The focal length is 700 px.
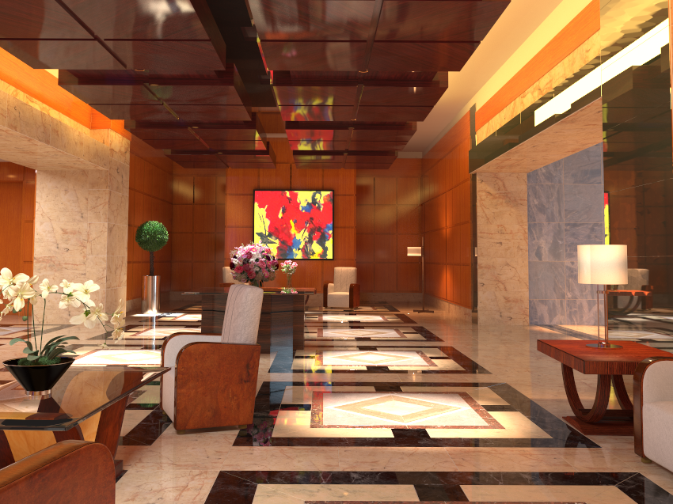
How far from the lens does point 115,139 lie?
12904mm

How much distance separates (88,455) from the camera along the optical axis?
213 cm

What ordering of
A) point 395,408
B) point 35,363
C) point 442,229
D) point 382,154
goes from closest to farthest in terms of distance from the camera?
1. point 35,363
2. point 395,408
3. point 382,154
4. point 442,229

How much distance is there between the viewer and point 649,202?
5779 mm

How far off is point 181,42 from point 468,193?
7628 mm

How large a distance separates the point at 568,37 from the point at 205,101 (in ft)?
15.3

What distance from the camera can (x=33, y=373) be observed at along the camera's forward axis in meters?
3.35

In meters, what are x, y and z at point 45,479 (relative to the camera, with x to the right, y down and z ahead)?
(-0.80, 0.62, 1.96)

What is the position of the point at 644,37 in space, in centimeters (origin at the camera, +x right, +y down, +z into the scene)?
(257, -179, 580)

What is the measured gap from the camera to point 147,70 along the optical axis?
8.17 metres

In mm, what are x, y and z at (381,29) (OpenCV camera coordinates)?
(414, -2057, 6387)

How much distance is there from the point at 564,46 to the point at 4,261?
11487 mm

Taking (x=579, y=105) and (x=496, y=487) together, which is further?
(x=579, y=105)

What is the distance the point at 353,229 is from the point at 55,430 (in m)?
14.7

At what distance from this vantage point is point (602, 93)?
6686 mm

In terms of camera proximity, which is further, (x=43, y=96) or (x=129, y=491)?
(x=43, y=96)

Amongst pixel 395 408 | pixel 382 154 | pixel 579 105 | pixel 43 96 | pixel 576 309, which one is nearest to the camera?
pixel 395 408

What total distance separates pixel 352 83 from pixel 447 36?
83.9 inches

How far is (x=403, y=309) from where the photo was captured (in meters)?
16.3

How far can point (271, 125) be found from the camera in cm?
1566

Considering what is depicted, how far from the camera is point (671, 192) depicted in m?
5.42

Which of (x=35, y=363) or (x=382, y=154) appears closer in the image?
(x=35, y=363)

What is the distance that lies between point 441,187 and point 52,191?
27.5 ft
